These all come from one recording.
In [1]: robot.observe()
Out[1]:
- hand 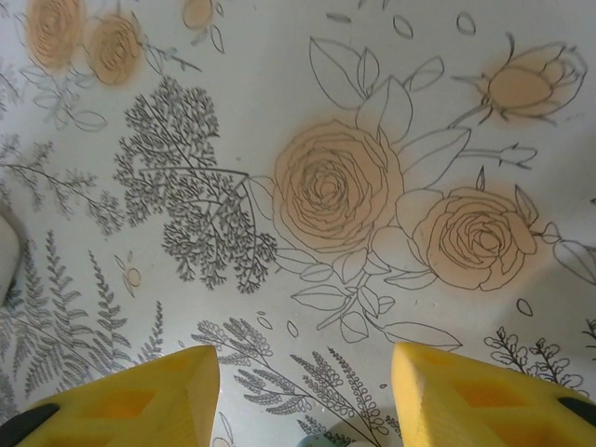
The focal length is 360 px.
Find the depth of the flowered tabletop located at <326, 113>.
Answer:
4 inches
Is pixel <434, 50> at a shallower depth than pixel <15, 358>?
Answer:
yes
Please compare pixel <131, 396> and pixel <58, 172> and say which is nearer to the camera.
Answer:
pixel <131, 396>
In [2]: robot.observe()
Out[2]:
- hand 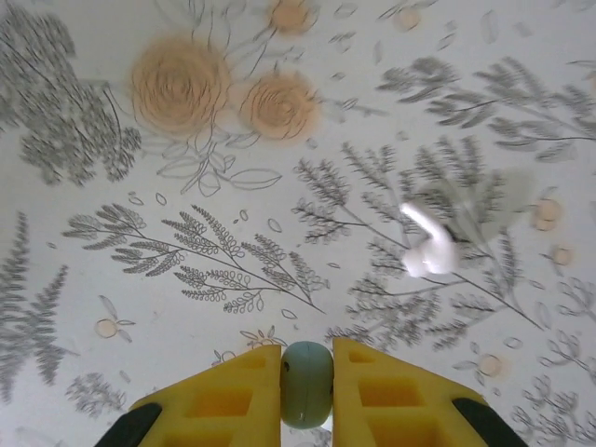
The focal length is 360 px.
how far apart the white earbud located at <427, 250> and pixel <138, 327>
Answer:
5 inches
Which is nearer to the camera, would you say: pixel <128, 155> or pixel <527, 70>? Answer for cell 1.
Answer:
pixel <527, 70>
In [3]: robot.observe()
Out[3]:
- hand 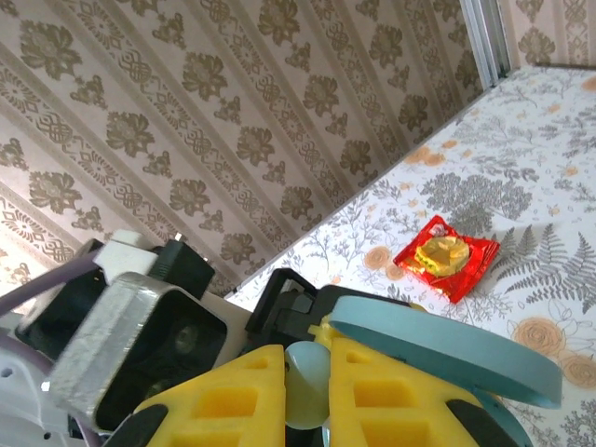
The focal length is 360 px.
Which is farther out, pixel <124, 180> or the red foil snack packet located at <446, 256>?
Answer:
pixel <124, 180>
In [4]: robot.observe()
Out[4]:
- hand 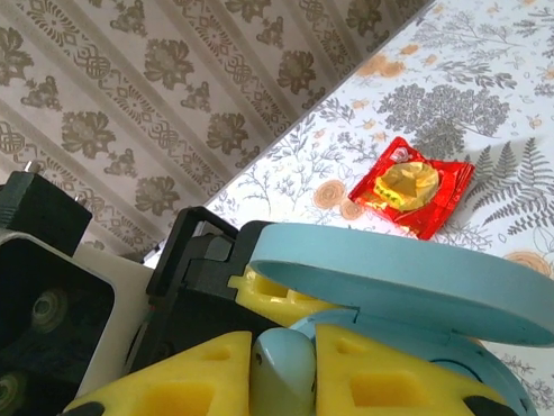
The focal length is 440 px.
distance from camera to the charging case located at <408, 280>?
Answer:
3 inches
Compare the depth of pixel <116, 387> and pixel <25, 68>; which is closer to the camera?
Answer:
pixel <116, 387>
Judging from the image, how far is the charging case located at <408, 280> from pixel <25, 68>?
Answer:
22 inches
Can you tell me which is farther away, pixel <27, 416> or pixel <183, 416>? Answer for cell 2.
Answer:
pixel <27, 416>
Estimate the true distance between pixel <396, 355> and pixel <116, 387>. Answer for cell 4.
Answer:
2 inches
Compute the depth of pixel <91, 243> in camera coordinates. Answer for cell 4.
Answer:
26 inches
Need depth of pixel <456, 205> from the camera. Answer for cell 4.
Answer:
16 inches
